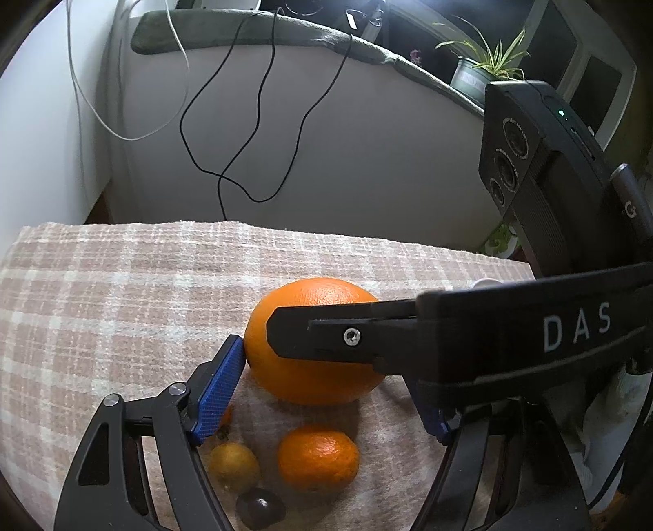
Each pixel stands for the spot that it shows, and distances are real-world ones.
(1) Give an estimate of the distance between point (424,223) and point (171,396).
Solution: 72.8 centimetres
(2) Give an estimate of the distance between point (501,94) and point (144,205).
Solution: 56.7 centimetres
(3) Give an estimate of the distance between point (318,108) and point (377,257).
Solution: 30.0 centimetres
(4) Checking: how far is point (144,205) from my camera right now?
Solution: 41.5 centimetres
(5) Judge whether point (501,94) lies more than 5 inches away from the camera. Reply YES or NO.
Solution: NO
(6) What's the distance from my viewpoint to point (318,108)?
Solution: 36.3 centimetres
